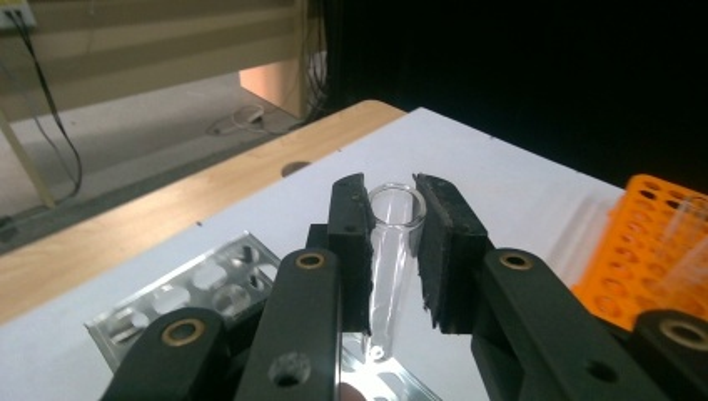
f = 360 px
1. Which object, the spot at (336, 37) or the spot at (252, 99), has more distance to the camera?
The spot at (252, 99).
2. Is it the case that the spot at (475, 114) is closer to the camera than the spot at (371, 39)? True or false?
True.
3. the depth at the spot at (239, 299) in centimetres?
20 cm.
